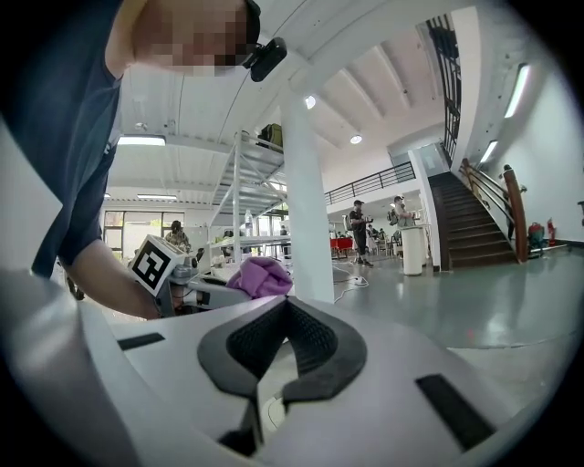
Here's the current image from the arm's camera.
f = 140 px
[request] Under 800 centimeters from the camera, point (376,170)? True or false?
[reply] true
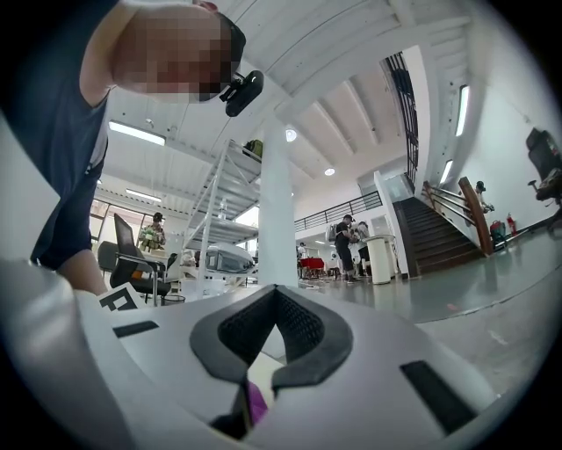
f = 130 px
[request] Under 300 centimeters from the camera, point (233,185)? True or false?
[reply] true
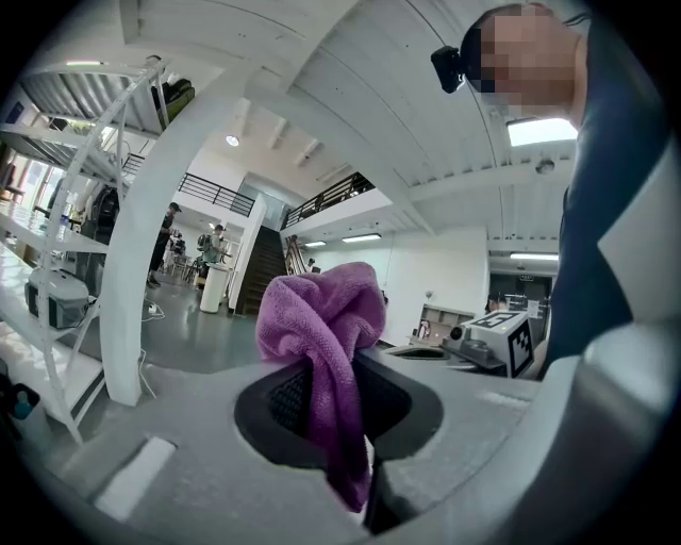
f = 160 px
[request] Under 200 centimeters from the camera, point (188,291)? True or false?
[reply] false
